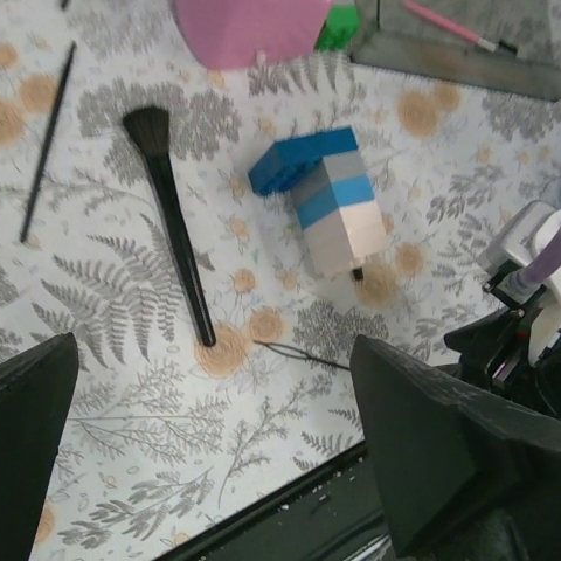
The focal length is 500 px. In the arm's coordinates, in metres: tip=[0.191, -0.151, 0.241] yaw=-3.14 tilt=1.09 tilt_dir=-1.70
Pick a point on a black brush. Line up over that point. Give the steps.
Black brush: at (145, 122)
Spot straight below the gripper: (135, 372)
Offset right in the image ≈ -0.002 m
Offset up in the image ≈ 0.186 m
Image right, in the arm's axes = (cos(yaw), sin(yaw)) = (cos(-3.14), sin(-3.14)) = (-1.000, -0.002)
Image up, in the arm's axes = (-sin(yaw), cos(yaw)) = (0.002, -1.000)
Move = offset right × image right + offset up × image up = -0.002 × (-1.000, -0.002) + 0.186 × (0.002, -1.000) = (0.002, -0.186) m
New position = tip + move = (0.191, -0.151) + (0.002, -0.186) = (0.193, -0.337) m
Distance to move = √(0.002² + (-0.186)²) = 0.186 m
Already lined up (within 0.02 m)? 0.186 ≥ 0.02, so no
